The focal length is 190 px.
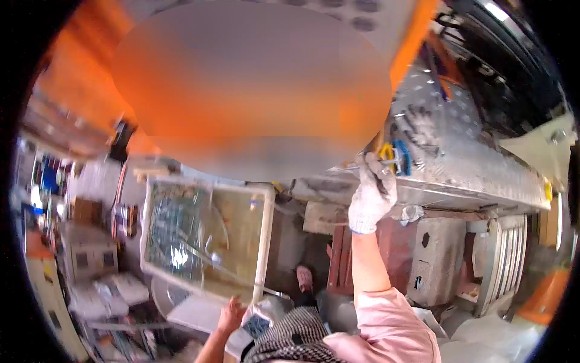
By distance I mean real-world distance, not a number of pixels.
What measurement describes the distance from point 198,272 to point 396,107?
139.7cm

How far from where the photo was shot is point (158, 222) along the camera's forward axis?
1128 millimetres

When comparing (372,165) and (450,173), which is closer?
(372,165)

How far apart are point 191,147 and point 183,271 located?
87.4 cm

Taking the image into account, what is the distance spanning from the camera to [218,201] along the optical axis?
1113 mm

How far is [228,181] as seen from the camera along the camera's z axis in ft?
3.581

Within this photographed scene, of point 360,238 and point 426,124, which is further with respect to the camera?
point 426,124

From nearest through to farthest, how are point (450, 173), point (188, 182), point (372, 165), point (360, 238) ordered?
1. point (372, 165)
2. point (360, 238)
3. point (450, 173)
4. point (188, 182)

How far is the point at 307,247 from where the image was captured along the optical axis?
1242mm

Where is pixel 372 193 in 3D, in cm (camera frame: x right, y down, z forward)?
(11.8, 0.9, 28.5)

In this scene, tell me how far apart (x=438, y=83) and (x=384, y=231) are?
2.261 ft

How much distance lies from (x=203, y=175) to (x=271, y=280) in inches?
35.33

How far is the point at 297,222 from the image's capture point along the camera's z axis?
125.7 centimetres

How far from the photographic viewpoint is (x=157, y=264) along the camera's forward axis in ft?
3.534

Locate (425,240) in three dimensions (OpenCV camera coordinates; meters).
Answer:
(0.546, 0.228, 0.646)

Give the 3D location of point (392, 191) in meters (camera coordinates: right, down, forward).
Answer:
(0.154, 0.007, 0.279)

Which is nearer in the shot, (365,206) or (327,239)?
(365,206)

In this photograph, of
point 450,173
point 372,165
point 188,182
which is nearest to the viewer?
point 372,165

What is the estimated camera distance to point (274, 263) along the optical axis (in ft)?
4.127

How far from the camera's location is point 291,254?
4.075 feet

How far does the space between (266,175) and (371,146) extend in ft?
2.269

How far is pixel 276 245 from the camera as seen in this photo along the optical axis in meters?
1.265

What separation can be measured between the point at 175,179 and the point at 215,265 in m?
0.666
